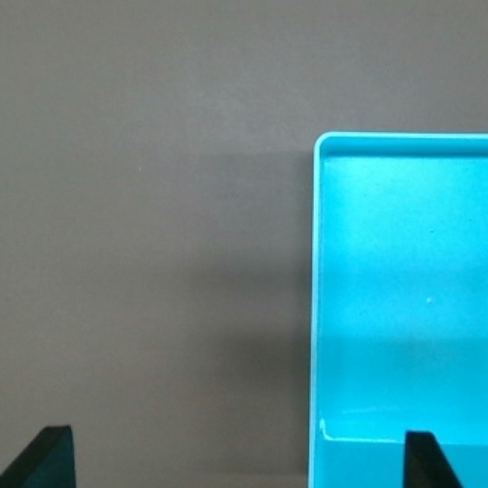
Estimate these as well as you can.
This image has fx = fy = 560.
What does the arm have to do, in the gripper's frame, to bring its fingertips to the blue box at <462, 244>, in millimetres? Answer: 194 millimetres right; 10 millimetres up; 395 millimetres forward
